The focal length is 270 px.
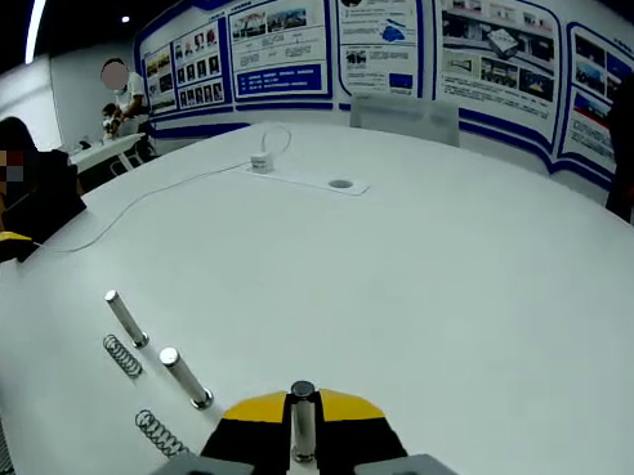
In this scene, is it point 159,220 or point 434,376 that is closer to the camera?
point 434,376

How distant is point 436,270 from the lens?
0.27 metres

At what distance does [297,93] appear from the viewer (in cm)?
224.6

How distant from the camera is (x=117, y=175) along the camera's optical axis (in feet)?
6.02

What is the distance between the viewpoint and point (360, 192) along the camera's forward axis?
1.437ft

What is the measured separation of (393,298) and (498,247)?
7.51 inches

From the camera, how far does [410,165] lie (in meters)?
0.58

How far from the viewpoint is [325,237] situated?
323 mm

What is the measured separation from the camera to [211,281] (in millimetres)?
260

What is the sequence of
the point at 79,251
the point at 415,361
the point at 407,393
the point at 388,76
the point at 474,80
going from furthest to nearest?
the point at 388,76
the point at 474,80
the point at 79,251
the point at 415,361
the point at 407,393

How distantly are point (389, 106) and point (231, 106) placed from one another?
2360 millimetres

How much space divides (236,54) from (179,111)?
4.610 feet

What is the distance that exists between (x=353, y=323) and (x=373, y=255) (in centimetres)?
9.9

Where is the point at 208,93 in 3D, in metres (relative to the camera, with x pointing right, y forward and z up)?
(-1.271, 2.755, 1.774)

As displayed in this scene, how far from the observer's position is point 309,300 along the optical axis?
0.775 feet

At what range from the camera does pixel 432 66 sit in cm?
154.8

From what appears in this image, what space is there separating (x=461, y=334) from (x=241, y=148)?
724 millimetres

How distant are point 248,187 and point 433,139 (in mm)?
785

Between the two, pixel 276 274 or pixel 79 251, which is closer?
pixel 276 274

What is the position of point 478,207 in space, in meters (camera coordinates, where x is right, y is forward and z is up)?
(0.277, 0.406, 0.057)

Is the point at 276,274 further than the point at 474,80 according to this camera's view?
No

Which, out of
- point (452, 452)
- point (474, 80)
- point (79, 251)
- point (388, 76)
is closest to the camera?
point (452, 452)

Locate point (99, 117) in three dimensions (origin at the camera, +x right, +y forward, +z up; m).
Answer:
(-3.306, 2.908, 1.995)
